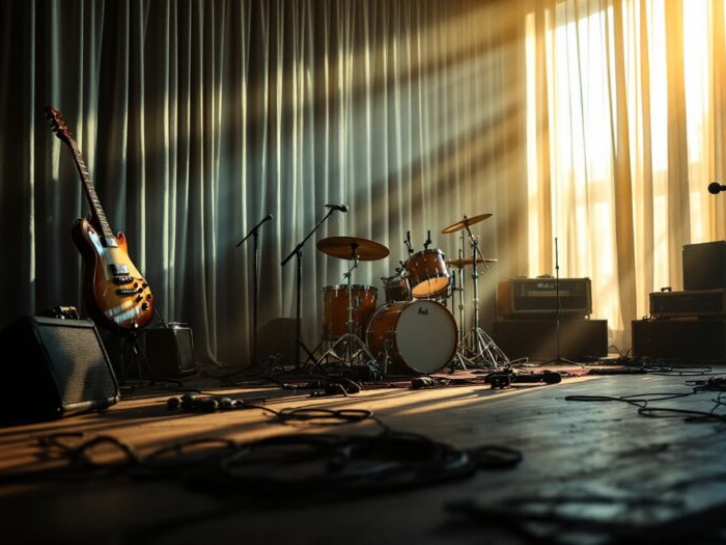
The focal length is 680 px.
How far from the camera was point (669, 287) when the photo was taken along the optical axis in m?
5.57

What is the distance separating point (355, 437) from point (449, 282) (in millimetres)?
3175

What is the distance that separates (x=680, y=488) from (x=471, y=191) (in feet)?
19.4

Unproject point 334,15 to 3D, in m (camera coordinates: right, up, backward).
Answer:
(-0.26, 2.36, -6.19)

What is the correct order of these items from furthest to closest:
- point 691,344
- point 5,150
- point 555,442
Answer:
point 691,344 → point 5,150 → point 555,442

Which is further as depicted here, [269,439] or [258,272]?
[258,272]

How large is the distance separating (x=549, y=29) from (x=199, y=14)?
354 cm

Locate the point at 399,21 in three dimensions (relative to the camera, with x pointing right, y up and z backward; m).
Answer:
(0.36, 2.48, -6.67)

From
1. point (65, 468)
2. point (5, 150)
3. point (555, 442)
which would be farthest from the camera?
point (5, 150)

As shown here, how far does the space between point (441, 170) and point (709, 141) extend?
7.89 feet

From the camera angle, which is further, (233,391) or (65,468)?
(233,391)

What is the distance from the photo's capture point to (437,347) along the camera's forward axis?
4362 millimetres

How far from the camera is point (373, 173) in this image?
6.37 m

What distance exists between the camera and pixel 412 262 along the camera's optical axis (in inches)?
179

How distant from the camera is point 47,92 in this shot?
4319 millimetres

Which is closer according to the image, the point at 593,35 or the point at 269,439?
the point at 269,439

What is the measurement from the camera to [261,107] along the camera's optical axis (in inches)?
221

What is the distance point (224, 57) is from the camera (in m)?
5.41

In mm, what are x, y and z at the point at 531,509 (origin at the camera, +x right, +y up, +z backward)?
(269, -377, -1079)

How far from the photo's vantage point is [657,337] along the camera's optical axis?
5.30 m

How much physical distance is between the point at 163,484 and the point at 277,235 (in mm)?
4348

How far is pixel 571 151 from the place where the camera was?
6564mm

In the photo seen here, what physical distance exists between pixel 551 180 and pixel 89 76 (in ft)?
14.2
